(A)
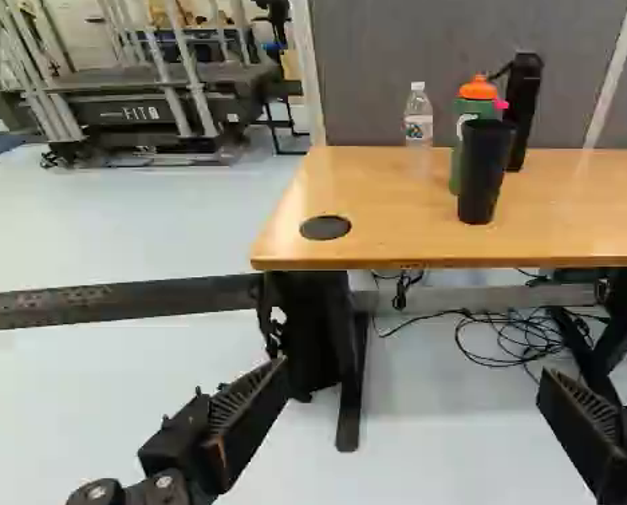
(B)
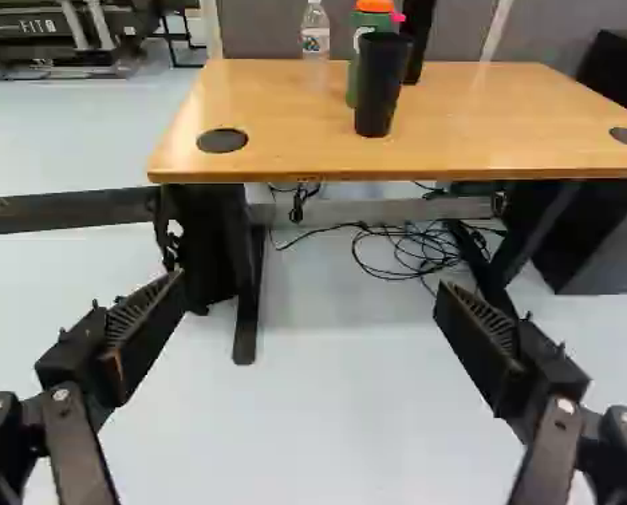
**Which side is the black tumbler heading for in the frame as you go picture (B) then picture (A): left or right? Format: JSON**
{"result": "right"}

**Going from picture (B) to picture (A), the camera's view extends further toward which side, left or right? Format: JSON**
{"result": "left"}

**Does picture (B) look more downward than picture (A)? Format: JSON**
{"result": "yes"}

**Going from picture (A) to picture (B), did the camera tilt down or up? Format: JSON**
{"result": "down"}

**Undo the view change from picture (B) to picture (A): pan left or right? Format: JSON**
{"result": "right"}

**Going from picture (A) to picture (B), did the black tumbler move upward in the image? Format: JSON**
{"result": "yes"}

